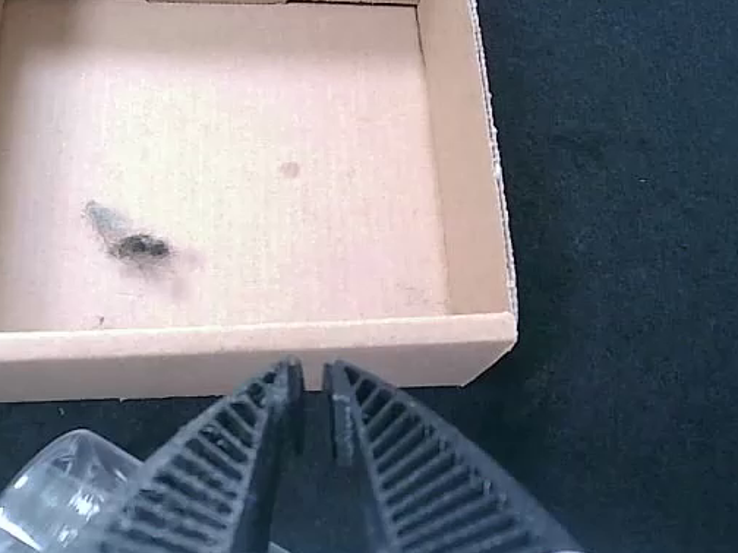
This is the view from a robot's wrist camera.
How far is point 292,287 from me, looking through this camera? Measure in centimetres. Approximately 20.4 cm.
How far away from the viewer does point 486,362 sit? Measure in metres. Approximately 0.165 m.
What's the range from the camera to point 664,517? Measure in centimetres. Approximately 19.2 cm.
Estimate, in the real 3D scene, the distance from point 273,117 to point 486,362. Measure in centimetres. Approximately 11.6 cm.
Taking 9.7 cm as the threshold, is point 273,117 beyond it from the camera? Yes.
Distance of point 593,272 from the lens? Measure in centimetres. Approximately 22.0 cm.
